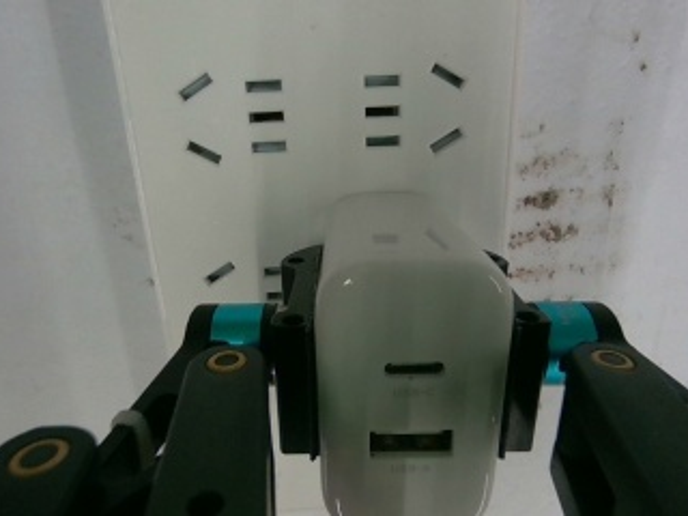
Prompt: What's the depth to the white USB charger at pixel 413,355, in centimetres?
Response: 7.4 centimetres

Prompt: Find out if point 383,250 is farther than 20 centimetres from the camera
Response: nope

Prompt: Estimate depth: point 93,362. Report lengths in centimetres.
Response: 14.8 centimetres

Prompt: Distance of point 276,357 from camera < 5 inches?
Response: yep

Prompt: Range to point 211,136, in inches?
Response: 4.0 inches

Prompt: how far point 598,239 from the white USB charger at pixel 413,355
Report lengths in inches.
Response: 4.0 inches

